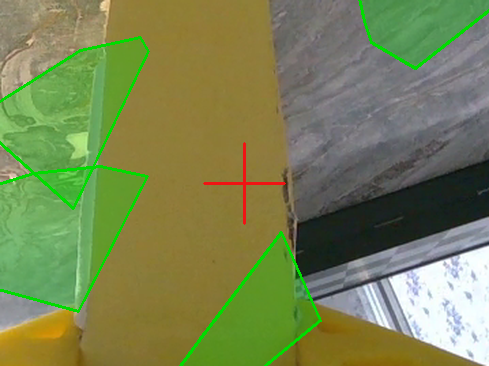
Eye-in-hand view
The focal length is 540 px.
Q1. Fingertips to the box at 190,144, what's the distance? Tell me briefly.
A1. From the end effector fingertips to the box at 190,144 it is 3.4 centimeters.

